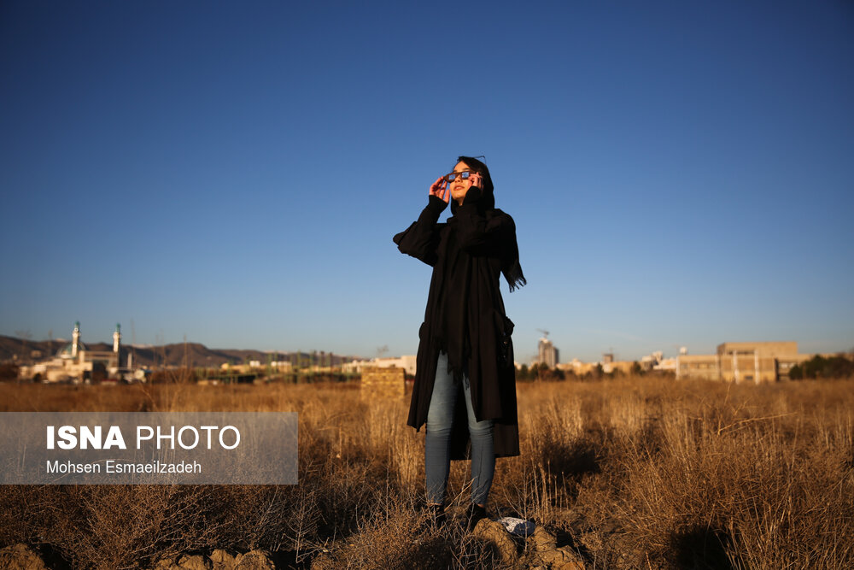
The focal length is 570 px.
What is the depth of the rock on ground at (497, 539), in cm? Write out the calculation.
Edges: (477, 521), (518, 558)
Physical size ≈ 20.4 cm
Apparent size = sqrt((518 - 477)^2 + (558 - 521)^2) = 55 px
Distance = focal length * physical size / apparent size = 570 * 20.4 / 55 = 211.4 cm
